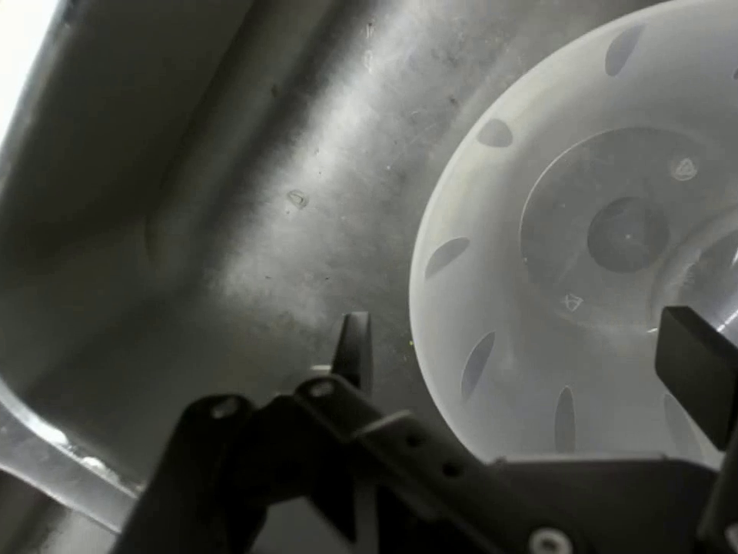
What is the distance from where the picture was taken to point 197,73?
0.762ft

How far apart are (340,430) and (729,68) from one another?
232 mm

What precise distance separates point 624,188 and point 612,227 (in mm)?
20

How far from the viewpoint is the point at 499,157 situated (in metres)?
0.262

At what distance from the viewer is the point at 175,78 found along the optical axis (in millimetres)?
221

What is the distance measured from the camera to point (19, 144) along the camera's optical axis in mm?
172

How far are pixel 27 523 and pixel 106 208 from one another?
0.272 metres

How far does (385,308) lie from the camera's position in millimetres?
302

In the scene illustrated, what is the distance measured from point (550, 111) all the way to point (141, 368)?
21.7 centimetres

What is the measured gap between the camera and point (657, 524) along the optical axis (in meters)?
0.080

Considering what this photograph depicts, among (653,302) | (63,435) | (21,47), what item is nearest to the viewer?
(21,47)

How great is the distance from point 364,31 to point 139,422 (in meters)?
0.192

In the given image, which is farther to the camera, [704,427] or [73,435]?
[73,435]

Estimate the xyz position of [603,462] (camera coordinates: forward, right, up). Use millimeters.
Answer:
(95, 41, -32)

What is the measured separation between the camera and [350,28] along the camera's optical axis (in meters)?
0.255

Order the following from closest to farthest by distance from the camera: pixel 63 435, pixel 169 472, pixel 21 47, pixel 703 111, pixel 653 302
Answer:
pixel 169 472 < pixel 21 47 < pixel 63 435 < pixel 703 111 < pixel 653 302

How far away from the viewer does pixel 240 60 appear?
258mm

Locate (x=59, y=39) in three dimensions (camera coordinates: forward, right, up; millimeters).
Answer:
(159, -83, 64)

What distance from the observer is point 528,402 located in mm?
283

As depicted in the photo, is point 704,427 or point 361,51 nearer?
point 704,427

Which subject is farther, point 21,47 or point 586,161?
point 586,161

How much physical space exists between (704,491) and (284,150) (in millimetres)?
235

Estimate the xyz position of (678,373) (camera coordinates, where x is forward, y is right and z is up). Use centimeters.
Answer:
(14.8, 8.4, -2.6)
